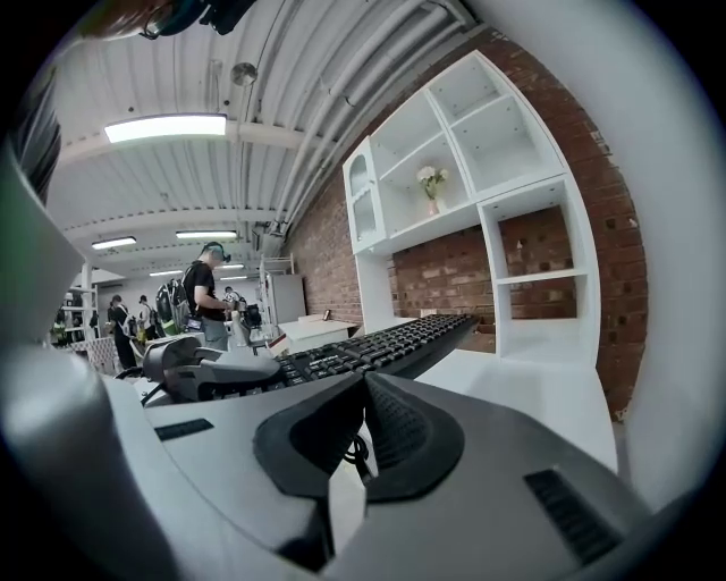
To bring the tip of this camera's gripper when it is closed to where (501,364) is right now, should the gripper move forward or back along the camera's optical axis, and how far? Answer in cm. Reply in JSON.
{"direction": "forward", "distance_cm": 30.5}

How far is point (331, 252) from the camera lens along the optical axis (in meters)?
1.979

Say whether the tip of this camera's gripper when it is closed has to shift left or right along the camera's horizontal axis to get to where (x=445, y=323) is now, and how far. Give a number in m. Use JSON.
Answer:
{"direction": "right", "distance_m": 0.156}

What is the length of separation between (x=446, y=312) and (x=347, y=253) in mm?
1129

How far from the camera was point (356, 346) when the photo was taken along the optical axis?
0.228 metres

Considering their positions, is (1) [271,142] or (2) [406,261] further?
(1) [271,142]

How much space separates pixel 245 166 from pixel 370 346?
292.6cm

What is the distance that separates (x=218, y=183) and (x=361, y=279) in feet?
9.534

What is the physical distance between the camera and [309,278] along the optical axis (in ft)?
9.003

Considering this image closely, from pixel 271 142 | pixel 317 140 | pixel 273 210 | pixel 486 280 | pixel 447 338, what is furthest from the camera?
pixel 273 210

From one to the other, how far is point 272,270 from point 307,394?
3.935 meters

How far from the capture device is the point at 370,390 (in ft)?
0.319

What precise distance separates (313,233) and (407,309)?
6.304 ft

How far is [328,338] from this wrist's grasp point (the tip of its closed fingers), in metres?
1.478

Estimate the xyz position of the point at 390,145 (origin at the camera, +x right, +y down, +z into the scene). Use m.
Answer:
(0.154, -0.864, 0.845)

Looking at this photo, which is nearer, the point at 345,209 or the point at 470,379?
the point at 470,379

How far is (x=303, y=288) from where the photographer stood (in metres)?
2.993

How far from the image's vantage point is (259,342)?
98.03 inches

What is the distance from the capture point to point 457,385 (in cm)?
38.3

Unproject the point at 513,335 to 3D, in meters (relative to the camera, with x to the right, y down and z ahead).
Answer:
(0.583, 0.178, 0.540)

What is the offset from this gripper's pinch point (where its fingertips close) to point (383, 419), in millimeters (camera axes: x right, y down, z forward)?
(18, 19, -24)

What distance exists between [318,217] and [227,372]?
245.0 centimetres

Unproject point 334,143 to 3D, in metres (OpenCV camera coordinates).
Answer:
(-0.342, -1.623, 1.546)

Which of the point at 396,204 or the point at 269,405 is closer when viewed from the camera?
the point at 269,405

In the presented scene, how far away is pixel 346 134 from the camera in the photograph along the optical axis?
1.286 meters

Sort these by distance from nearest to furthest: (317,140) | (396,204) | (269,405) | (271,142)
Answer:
(269,405)
(396,204)
(271,142)
(317,140)

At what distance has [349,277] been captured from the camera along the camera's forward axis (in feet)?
5.571
